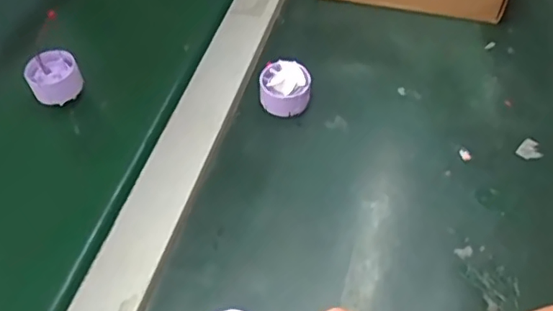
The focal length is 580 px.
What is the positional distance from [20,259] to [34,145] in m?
0.105

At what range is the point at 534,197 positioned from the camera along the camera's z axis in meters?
0.472

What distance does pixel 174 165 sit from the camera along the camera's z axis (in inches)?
19.43

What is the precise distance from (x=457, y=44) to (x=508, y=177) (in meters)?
0.160

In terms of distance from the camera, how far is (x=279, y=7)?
62.2 cm

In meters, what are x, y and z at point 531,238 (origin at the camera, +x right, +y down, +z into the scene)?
(0.199, 0.065, 0.448)

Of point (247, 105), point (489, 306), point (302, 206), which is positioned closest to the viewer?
point (489, 306)

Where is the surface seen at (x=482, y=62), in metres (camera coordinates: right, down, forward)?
(0.202, -0.090, 0.562)

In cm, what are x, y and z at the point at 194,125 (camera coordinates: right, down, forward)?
(-7.5, -2.7, 52.1)

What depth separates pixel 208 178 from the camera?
1.585 feet

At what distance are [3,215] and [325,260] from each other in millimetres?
277

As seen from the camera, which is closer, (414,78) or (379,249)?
(379,249)

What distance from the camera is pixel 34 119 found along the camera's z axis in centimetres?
53.6

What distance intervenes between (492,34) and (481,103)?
0.093 metres

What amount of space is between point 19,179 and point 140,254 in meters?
0.148

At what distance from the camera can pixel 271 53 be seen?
0.576 meters

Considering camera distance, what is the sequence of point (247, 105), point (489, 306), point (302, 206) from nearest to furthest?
point (489, 306), point (302, 206), point (247, 105)

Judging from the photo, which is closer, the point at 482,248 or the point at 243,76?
the point at 482,248

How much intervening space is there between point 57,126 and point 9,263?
0.132 meters

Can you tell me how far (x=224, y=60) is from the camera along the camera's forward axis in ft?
1.875

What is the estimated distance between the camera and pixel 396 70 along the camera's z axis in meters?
0.566

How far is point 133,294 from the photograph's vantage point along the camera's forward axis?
42.4cm

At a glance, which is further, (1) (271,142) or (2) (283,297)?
(1) (271,142)
